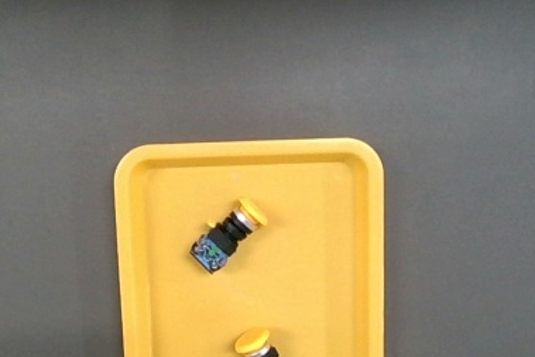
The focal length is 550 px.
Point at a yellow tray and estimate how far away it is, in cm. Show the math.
Location: (302, 277)
Endpoints: (121, 306), (381, 297)
Size in pixels = √((381 - 121)² + (306 - 297)²) = 260 px
Real size ≈ 26.5 cm
Distance from the camera = focal length · real size / size in pixels = 550 · 26.5 / 260 = 56.1 cm
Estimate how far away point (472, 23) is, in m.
0.541
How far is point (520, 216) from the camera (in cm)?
56.0
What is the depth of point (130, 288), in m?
0.565
